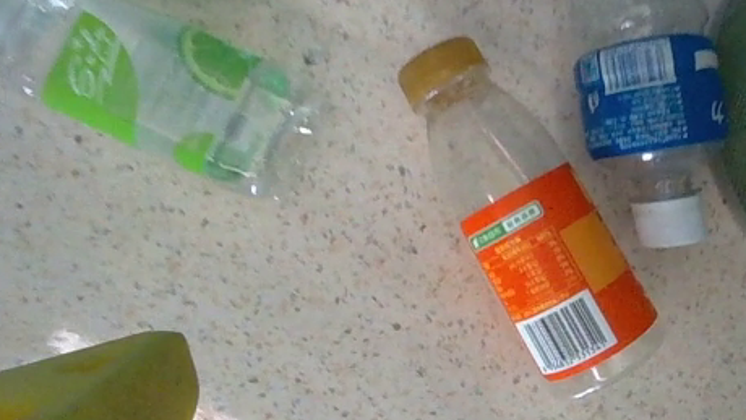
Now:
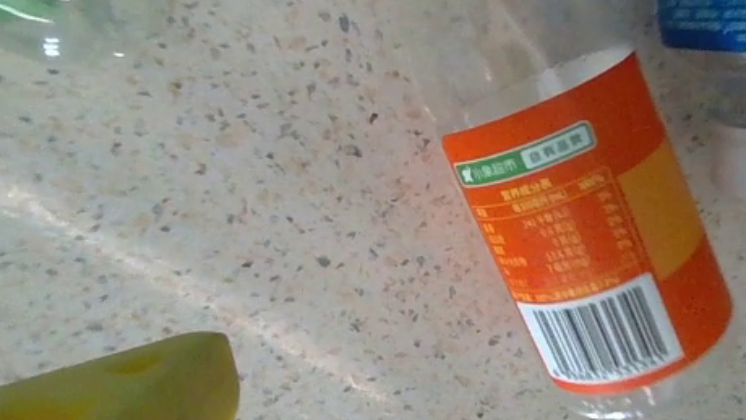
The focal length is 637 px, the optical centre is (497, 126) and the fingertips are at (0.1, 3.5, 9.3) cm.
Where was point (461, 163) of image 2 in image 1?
[471, 235]
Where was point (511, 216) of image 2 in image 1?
[502, 263]
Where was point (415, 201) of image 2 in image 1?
[454, 281]
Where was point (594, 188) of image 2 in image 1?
[546, 239]
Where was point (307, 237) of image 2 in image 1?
[385, 310]
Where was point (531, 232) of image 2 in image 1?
[514, 271]
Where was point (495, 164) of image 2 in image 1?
[489, 232]
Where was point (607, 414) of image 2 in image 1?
[578, 394]
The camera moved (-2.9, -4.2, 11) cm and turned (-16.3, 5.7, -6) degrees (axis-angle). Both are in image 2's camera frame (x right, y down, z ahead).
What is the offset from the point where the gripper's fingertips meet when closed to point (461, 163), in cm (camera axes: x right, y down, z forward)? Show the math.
Same point in image 1: (471, 235)
Lens distortion: small
With the camera's turn undone = (471, 235) rotated by (16.3, -5.7, 6) degrees = (405, 46)
Parallax in y = 46 − 163 = -117 px
Pixels from centre = 46 − 126 = -80 px
Depth = (focal length × move down − pixels from centre × move ahead) / parallax = (637 × (-4.2) − (-80) × 11) / (-117) = (-2675.4 − (-880)) / (-117) = -1795.4 / (-117) = 15.3 cm
Right of the camera = (x − centre x) × depth / focal length = (461 − 497) × 15.3 / 637 = -0.9 cm
Down from the camera = (y − centre y) × depth / focal length = (163 − 126) × 15.3 / 637 = 0.9 cm
Offset = (right, down, depth) − fingertips = (-0.9, 0.9, 15.3) − (0.1, 3.5, 9.3) = (-1.0, -2.6, 6.0) cm
Between the fingers? no
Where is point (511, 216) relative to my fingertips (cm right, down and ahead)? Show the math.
Same point in image 1: (502, 263)
Lens distortion: small
With the camera's turn undone = (502, 263) rotated by (16.3, -5.7, 6) degrees = (434, 76)
Parallax in y = 76 − 216 = -140 px
Pixels from centre = 76 − 126 = -50 px
Depth = (focal length × move down − pixels from centre × move ahead) / parallax = (637 × (-4.2) − (-50) × 11) / (-140) = (-2675.4 − (-550)) / (-140) = -2125.4 / (-140) = 15.2 cm
Right of the camera = (x − centre x) × depth / focal length = (511 − 497) × 15.2 / 637 = 0.3 cm
Down from the camera = (y − centre y) × depth / focal length = (216 − 126) × 15.2 / 637 = 2.1 cm
Offset = (right, down, depth) − fingertips = (0.3, 2.1, 15.2) − (0.1, 3.5, 9.3) = (0.2, -1.4, 5.9) cm
Between the fingers? no
